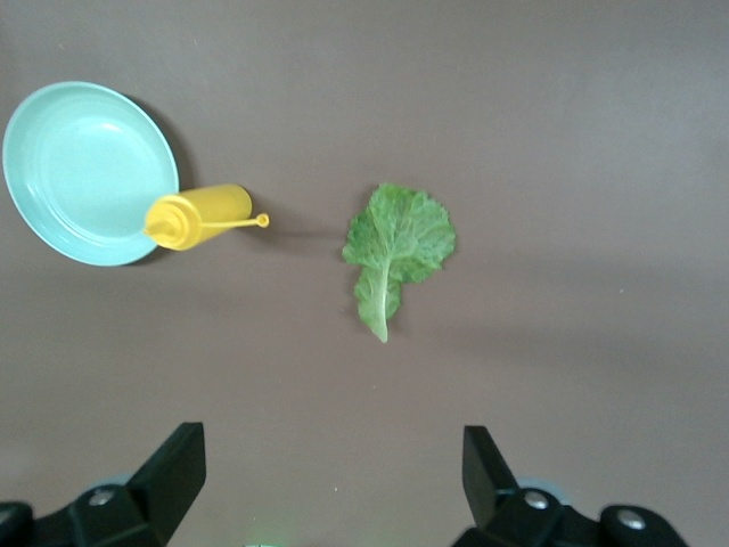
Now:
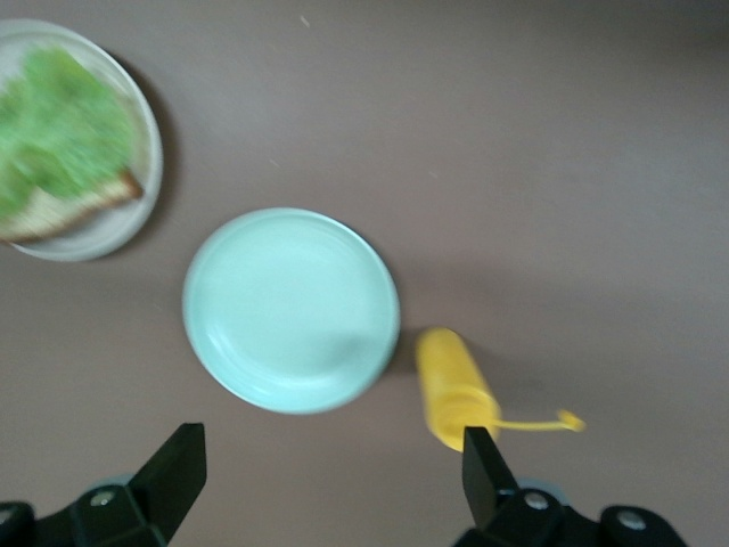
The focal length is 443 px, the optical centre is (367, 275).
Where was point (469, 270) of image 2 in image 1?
[243, 127]
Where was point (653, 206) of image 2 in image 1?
[396, 48]
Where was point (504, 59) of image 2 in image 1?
out of view
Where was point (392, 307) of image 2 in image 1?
[173, 163]
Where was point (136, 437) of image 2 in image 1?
[4, 304]
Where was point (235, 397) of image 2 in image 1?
[75, 262]
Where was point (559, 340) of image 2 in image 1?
[335, 185]
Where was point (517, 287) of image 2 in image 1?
[288, 139]
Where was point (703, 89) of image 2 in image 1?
out of view
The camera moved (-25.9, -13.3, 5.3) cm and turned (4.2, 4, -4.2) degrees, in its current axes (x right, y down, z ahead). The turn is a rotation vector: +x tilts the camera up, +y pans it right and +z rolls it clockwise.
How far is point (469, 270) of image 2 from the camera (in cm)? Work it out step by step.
Match in image 1: (243, 127)
Lens distortion: small
Corrected for the turn = (243, 127) rotated by (-4.2, -4, 4.2) degrees = (222, 150)
Shift in x = 222 - 469 = -247 px
Pixels from centre = 222 - 367 = -145 px
Depth = (focal length * move right - pixels from centre * move ahead) / shift = (443 * (-25.9) - (-145) * 5.3) / (-247) = (-11473.7 - (-768.5)) / (-247) = -10705.2 / (-247) = 43.3 cm
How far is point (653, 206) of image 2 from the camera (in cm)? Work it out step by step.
Match in image 1: (396, 48)
Lens distortion: small
Corrected for the turn = (396, 48) rotated by (-4.2, -4, 4.2) degrees = (379, 90)
Shift in x = 379 - 653 = -274 px
Pixels from centre = 379 - 367 = 12 px
Depth = (focal length * move right - pixels from centre * move ahead) / shift = (443 * (-25.9) - 12 * 5.3) / (-274) = (-11473.7 - 63.6) / (-274) = -11537.3 / (-274) = 42.1 cm
